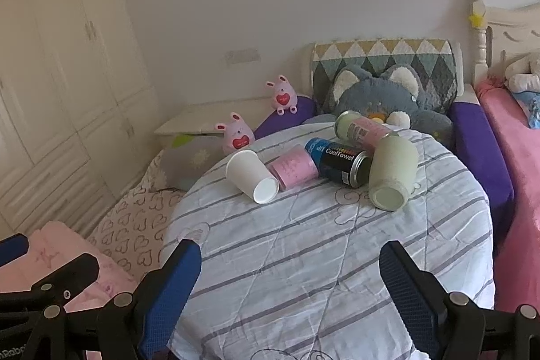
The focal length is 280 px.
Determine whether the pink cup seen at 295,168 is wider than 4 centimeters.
yes
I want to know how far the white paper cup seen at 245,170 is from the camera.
47.6 centimeters
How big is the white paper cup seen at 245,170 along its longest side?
10.8 centimeters
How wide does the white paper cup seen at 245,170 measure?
6.0 centimeters
